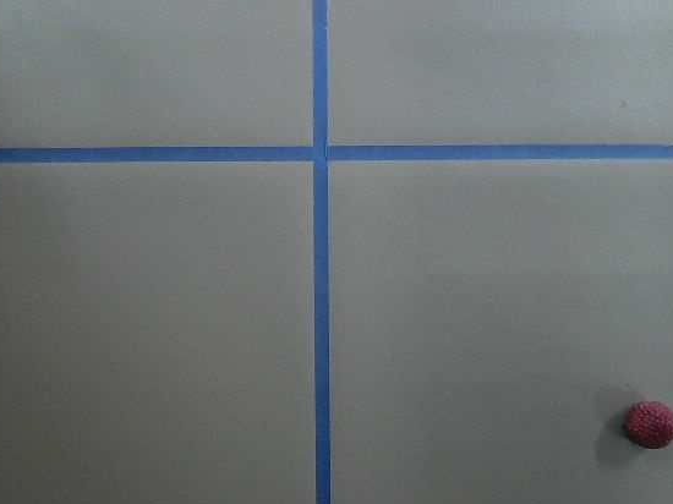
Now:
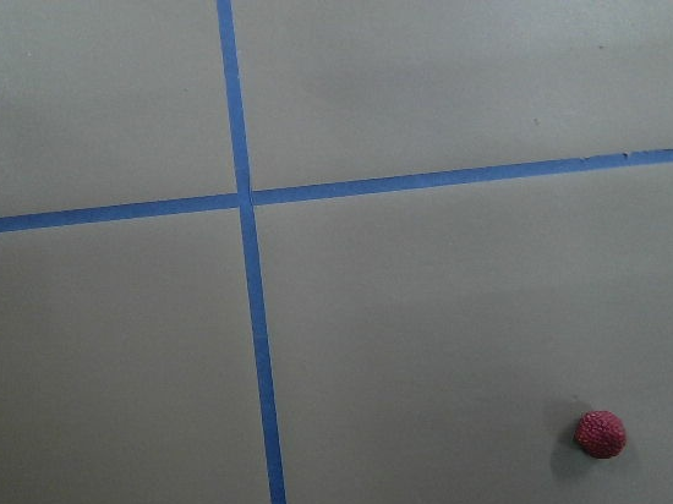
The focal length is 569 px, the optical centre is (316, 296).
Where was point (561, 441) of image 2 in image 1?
[608, 427]
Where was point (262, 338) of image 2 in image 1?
[323, 293]
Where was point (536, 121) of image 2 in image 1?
[624, 103]
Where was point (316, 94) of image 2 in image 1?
[402, 53]
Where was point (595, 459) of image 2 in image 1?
[642, 448]
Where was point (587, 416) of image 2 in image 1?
[640, 405]
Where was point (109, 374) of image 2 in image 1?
[171, 313]
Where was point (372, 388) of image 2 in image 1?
[426, 354]
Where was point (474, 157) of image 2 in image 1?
[556, 133]
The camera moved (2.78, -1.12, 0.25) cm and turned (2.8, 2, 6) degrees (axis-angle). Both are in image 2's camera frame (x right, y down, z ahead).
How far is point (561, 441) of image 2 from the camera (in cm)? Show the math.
Match in image 1: (608, 427)
Lens distortion: small
With the camera's turn undone = (608, 427) rotated by (-2.8, -2, -6) degrees = (600, 424)
Shift in x = 600 - 561 = 39 px
Pixels from centre = 600 - 316 = 284 px
Depth = (focal length · move right - pixels from centre · move ahead) / shift = (569 · 2.78 - 284 · 0.25) / 39 = (1581.82 - 71) / 39 = 1510.82 / 39 = 38.7 cm
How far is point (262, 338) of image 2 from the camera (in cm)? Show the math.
Match in image 1: (323, 293)
Lens distortion: small
With the camera's turn undone = (323, 293) rotated by (-2.8, -2, -6) degrees = (304, 321)
Shift in x = 304 - 262 = 42 px
Pixels from centre = 304 - 316 = -12 px
Depth = (focal length · move right - pixels from centre · move ahead) / shift = (569 · 2.78 - (-12) · 0.25) / 42 = (1581.82 - (-3)) / 42 = 1584.82 / 42 = 37.7 cm
